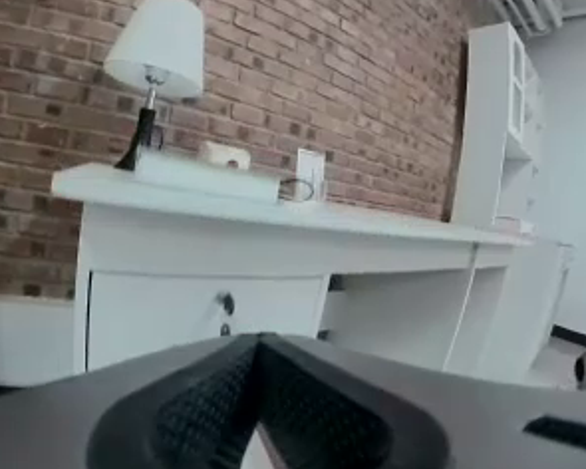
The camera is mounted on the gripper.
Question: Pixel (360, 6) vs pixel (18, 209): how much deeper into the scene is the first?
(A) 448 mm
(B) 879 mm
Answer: A

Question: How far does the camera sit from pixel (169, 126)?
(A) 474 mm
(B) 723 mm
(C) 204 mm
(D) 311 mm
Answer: B

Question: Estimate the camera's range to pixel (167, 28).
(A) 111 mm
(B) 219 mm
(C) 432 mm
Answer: C

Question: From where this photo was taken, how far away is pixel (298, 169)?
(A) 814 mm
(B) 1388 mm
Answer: A

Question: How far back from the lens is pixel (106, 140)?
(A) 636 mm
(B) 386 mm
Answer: A

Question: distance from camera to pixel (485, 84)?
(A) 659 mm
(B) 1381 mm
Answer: B

